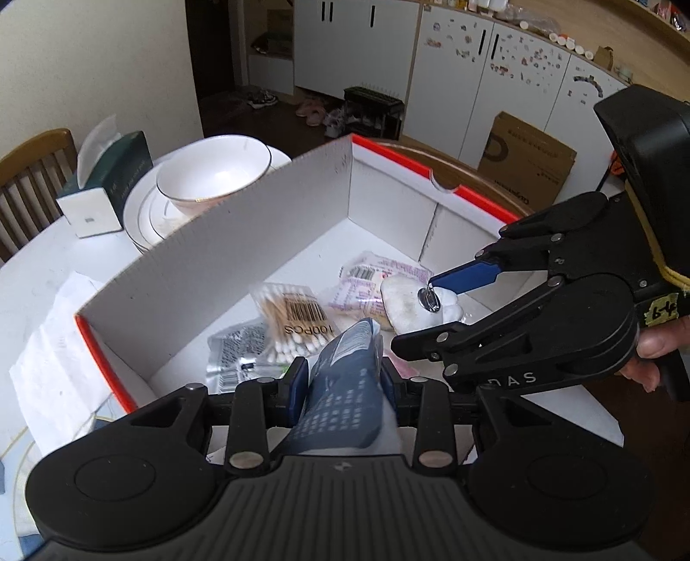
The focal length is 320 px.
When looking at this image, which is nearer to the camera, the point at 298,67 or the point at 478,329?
the point at 478,329

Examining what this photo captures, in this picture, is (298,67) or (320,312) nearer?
(320,312)

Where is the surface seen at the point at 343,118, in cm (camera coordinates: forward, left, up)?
(196.5, -1.5, 114.1)

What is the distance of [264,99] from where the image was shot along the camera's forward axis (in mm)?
2252

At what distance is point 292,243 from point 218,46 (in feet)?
9.60

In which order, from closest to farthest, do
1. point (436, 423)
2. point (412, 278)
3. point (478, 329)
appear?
point (436, 423) → point (478, 329) → point (412, 278)

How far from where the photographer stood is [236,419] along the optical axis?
7.6cm

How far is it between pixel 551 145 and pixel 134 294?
5.443 ft

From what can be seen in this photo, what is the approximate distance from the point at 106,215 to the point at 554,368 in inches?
17.57

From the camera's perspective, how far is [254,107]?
7.326 ft

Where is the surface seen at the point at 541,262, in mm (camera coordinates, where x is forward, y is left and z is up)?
(161, -116, 15)

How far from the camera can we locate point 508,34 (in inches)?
40.81

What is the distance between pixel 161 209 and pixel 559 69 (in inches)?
65.90

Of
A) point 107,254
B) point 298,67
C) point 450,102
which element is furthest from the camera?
point 298,67

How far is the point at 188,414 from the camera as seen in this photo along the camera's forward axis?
0.07 m

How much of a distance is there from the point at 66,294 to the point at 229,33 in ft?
9.74

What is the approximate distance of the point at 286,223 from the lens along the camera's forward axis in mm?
288

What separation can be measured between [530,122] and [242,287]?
165.5cm

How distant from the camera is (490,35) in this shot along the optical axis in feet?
3.60

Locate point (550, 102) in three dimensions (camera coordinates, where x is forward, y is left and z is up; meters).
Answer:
(1.127, -1.006, 0.897)

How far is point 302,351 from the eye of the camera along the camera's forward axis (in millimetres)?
215

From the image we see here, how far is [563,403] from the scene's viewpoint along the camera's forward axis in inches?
9.60

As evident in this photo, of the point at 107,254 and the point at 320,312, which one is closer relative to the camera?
the point at 320,312
